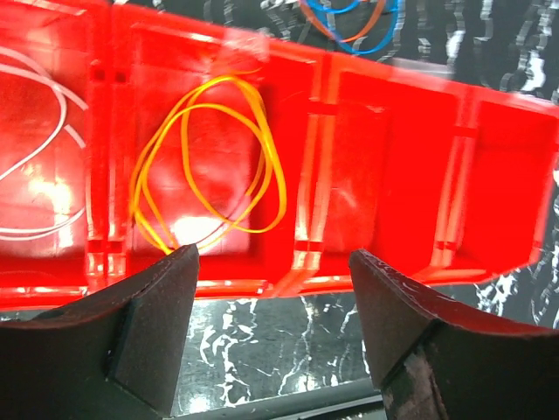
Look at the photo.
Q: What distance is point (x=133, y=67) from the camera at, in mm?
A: 173 mm
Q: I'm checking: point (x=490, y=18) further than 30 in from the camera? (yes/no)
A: no
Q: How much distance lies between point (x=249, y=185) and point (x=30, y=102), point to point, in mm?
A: 158 mm
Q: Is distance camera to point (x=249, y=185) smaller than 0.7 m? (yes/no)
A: yes
